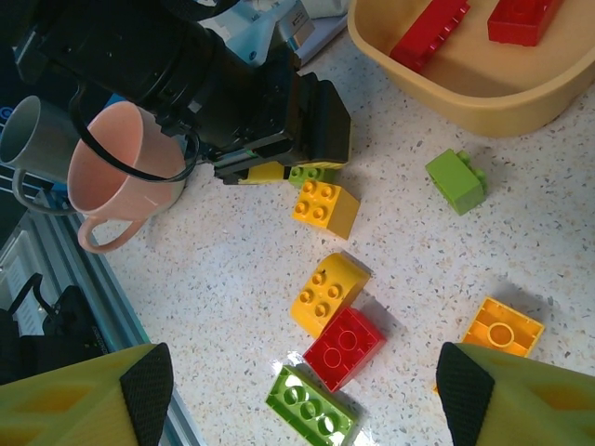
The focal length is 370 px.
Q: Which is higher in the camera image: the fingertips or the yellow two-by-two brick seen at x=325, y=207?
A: the yellow two-by-two brick seen at x=325, y=207
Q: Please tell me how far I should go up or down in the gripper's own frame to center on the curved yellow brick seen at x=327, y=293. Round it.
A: down 8 cm
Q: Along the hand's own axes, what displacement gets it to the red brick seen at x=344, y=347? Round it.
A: right 3 cm, down 11 cm, forward 11 cm
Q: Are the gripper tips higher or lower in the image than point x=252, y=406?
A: higher
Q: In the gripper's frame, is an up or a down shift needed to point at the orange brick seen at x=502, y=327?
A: down
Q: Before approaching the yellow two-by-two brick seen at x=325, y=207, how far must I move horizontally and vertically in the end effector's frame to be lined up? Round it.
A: right 2 cm, down 3 cm
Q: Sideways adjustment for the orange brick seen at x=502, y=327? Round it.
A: right 11 cm
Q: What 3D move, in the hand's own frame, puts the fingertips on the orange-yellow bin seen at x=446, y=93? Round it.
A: right 8 cm, up 5 cm, forward 15 cm
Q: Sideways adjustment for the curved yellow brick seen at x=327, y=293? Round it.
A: right 2 cm
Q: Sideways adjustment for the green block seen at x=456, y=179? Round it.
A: right 9 cm
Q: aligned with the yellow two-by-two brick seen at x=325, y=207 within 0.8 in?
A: no
